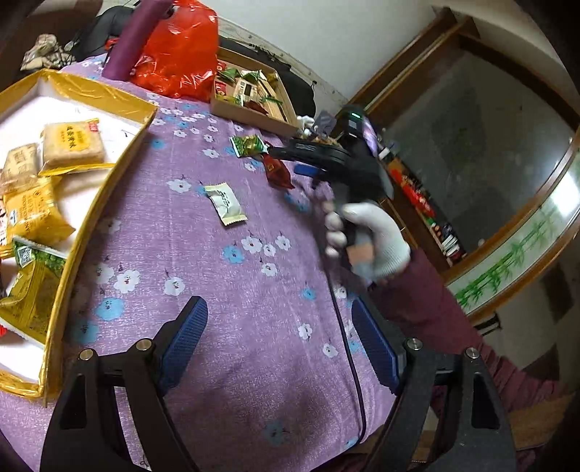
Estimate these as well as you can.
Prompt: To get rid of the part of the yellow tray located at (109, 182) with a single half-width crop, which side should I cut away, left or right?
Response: left

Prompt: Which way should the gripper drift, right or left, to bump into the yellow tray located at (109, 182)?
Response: left

